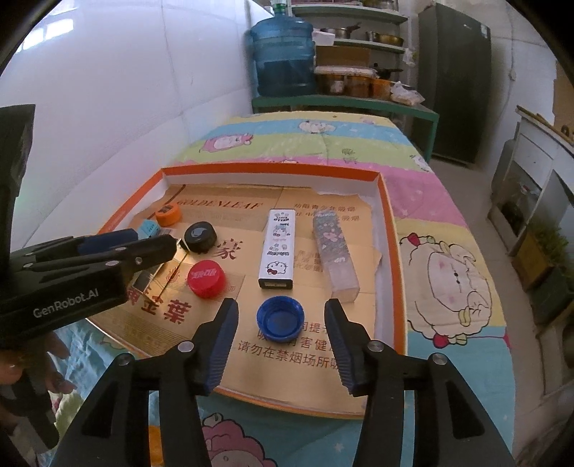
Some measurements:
How wide is the white box located at (276, 269), so I know how far to open the claw?
Answer: 24 mm
Can you tell how far the blue cap located at (280, 315) is from the camera?
Answer: 142 mm
